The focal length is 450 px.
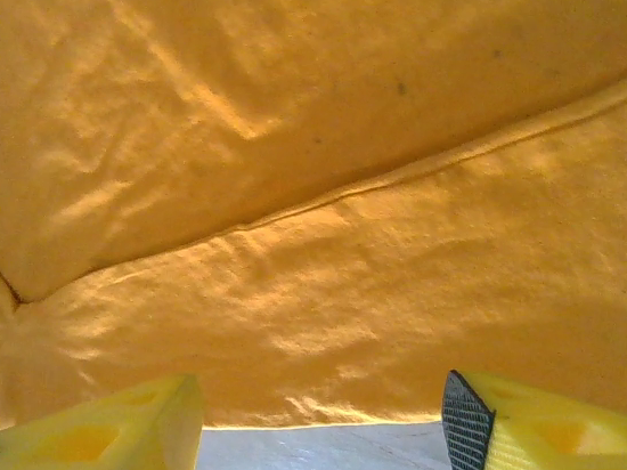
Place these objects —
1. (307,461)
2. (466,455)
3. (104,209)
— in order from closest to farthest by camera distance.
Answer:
(466,455), (104,209), (307,461)

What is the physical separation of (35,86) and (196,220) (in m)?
0.112

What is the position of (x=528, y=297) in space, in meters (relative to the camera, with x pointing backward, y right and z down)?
(-0.170, 0.082, 0.024)

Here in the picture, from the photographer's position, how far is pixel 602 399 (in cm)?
17.2

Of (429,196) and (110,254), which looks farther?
(110,254)

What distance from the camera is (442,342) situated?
193 mm

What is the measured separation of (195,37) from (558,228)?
0.158 m

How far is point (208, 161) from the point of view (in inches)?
8.02

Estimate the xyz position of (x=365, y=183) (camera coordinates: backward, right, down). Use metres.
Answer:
(-0.176, 0.020, -0.020)

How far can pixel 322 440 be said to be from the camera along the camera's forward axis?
25.6cm

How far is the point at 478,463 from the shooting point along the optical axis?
0.246ft

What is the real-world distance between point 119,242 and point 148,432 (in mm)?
200

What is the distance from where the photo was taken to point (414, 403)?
0.684 ft

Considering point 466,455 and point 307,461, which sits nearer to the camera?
point 466,455

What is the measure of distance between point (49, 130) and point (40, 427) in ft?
0.701

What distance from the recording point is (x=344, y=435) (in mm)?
246

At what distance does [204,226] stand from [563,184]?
155 mm

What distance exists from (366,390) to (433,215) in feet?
0.320

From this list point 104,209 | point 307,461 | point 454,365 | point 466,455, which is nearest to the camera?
point 466,455

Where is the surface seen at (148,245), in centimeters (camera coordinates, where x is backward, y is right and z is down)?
(-23.9, -8.8, 0.6)

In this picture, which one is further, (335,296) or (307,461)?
(307,461)

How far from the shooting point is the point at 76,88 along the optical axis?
21.9cm

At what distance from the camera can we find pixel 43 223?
0.269 m
